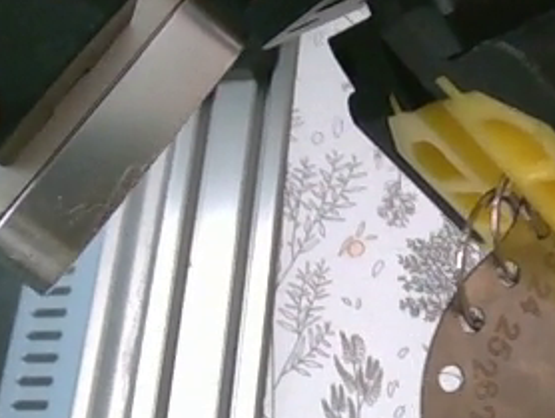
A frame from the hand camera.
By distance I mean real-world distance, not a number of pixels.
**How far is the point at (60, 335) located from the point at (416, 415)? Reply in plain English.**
About 175 millimetres apart.

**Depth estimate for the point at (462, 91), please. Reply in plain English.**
About 106 millimetres.

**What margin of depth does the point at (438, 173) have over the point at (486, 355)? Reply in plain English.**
Roughly 21 millimetres.

